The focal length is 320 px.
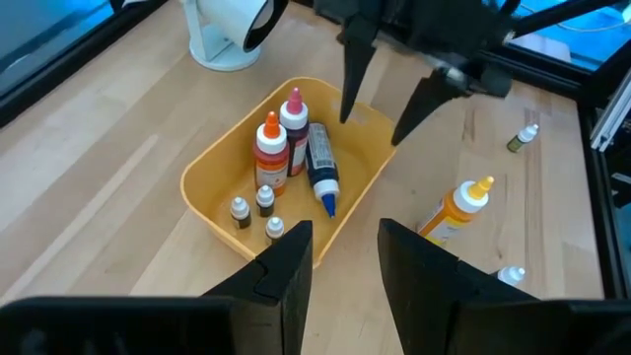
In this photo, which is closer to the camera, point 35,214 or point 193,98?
point 35,214

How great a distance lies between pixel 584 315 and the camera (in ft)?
0.113

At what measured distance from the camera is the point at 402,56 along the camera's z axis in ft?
1.786

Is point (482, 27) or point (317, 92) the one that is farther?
point (317, 92)

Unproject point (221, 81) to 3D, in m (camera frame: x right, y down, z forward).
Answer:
(-0.138, -0.141, 0.453)

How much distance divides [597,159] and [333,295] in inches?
18.09

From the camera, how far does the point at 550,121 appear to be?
0.511 m

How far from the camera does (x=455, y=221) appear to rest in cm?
31.0

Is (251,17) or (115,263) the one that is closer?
(115,263)

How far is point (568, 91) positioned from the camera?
1.793 feet

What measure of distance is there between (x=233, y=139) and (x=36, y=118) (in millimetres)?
264

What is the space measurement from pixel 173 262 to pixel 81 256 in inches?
3.34

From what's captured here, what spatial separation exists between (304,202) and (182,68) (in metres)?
0.273

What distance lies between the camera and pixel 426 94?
11.29 inches

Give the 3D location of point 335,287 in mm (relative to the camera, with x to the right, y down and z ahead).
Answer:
(18, 108, 321)

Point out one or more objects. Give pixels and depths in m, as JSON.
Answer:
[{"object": "orange tray", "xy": [212, 164], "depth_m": 0.293}]

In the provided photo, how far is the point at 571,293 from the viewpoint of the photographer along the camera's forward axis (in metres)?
0.355

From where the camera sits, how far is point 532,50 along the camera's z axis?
1.890ft
